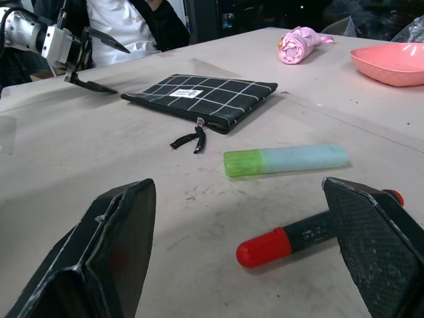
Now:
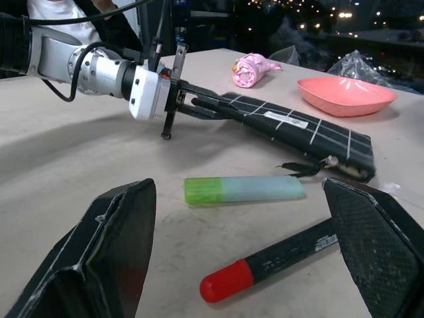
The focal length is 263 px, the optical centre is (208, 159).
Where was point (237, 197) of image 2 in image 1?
[278, 169]
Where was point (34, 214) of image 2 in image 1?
[90, 186]
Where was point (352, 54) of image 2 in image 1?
[422, 18]
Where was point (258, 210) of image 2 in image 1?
[300, 183]
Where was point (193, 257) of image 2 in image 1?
[231, 225]
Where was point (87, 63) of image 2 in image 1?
moved
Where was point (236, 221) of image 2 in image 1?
[277, 193]
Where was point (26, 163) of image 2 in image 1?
[84, 144]
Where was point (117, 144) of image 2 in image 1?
[163, 124]
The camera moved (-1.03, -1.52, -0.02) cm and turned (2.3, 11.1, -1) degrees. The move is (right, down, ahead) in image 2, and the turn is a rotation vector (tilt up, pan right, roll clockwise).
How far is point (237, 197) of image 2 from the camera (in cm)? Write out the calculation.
In image 1: (278, 169)
Lens distortion: small
Corrected for the turn = (278, 169) rotated by (-2.3, -11.1, 1) degrees = (225, 180)
Parallax in y = 180 − 197 = -17 px
Pixels from centre = 180 − 159 = 21 px
Depth = (focal length × move down − pixels from centre × move ahead) / parallax = (263 × (-1.52) − 21 × (-0.02)) / (-17) = (-399.76 − (-0.42)) / (-17) = -399.34 / (-17) = 23.5 cm
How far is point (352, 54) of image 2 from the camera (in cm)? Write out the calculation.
In image 1: (422, 18)
Lens distortion: small
Corrected for the turn = (422, 18) rotated by (-2.3, -11.1, 1) degrees = (347, 50)
Parallax in x = 347 − 352 = -5 px, too small to triangulate
Depth ≈ 85.5 cm
